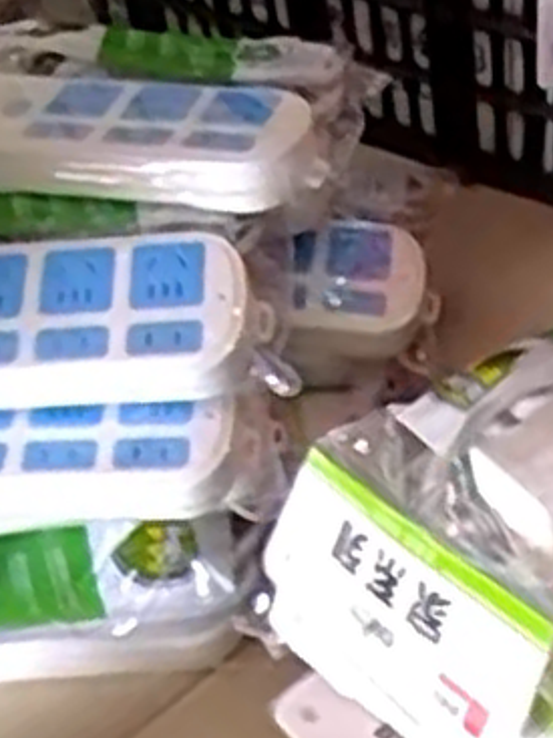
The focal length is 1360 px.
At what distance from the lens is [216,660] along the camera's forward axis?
2.238ft

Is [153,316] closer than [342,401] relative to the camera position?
Yes

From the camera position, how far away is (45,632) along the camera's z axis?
0.64m

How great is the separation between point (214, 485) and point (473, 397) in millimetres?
146

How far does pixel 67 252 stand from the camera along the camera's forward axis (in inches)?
24.21

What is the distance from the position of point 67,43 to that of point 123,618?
29.4cm

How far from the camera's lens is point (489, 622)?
439mm

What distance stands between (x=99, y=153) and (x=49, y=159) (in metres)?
0.03

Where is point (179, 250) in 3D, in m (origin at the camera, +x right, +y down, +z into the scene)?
(-0.044, -0.054, 0.613)

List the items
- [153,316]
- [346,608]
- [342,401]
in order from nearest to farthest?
[346,608]
[153,316]
[342,401]

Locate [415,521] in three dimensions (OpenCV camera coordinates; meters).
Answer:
(0.048, 0.052, 0.480)

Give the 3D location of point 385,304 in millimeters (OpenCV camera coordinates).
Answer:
(57, -34, 720)

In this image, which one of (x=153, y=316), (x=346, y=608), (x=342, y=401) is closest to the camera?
(x=346, y=608)

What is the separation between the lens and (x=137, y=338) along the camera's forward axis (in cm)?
59.7

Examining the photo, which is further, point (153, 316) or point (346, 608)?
point (153, 316)

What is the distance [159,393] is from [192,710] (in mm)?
169

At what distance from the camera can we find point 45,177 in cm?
65.5

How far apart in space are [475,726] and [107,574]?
25.3 cm

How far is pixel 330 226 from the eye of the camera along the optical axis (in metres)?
0.74

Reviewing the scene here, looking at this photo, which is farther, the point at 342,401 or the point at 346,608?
the point at 342,401

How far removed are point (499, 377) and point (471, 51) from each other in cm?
36.5

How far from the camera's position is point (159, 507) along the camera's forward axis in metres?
0.61

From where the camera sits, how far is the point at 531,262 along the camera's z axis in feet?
2.75
